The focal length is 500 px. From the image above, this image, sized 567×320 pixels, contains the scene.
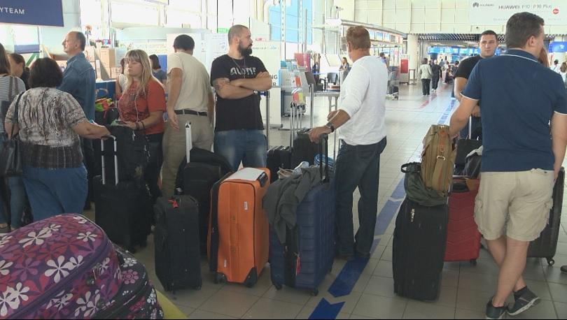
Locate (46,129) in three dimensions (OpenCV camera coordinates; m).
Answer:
(-1.44, -0.19, 3.07)

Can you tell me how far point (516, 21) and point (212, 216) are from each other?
6.04ft

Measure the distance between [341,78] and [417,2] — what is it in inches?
438

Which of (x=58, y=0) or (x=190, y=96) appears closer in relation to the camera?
(x=190, y=96)

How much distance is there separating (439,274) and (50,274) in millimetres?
1852

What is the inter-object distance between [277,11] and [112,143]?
649 inches

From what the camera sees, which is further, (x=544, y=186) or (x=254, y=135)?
(x=254, y=135)

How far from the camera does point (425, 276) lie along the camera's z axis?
8.54 feet

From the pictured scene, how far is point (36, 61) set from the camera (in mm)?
3104

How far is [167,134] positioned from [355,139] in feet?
4.73

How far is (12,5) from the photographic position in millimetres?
5234

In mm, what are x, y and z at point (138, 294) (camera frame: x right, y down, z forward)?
(-661, 616, 2307)

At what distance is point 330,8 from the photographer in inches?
931

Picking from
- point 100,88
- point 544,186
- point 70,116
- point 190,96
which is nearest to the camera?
point 544,186

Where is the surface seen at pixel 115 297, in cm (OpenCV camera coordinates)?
(-74, 61, 224)

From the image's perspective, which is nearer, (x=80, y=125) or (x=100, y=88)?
(x=80, y=125)

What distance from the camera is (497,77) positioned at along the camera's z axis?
2.30 meters

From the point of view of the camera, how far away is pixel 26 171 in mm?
3191

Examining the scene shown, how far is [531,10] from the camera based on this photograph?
1467 cm

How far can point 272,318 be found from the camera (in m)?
2.48

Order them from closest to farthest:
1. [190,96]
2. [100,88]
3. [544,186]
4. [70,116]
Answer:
[544,186] < [70,116] < [190,96] < [100,88]

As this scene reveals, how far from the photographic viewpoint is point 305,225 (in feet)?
8.84

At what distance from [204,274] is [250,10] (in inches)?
589
